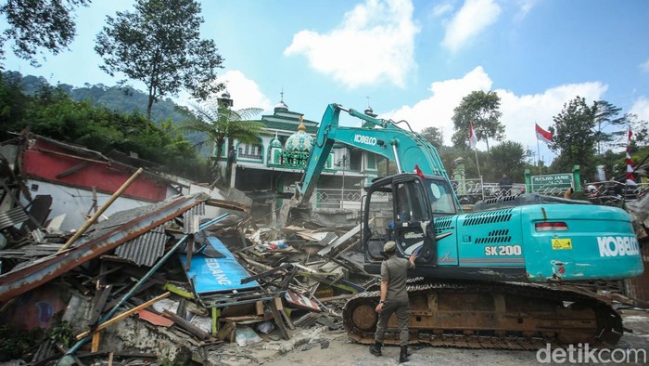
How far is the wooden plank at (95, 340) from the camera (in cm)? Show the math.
Opposite edges: (96, 331), (94, 352)
Real span ≈ 33.1 cm
Span in the image = √((96 − 94)² + (352 − 331)²) = 21 px
Focal length ≈ 330 px
Distance = focal length × real span / span in the image = 330 × 33.1 / 21 = 520.1 cm
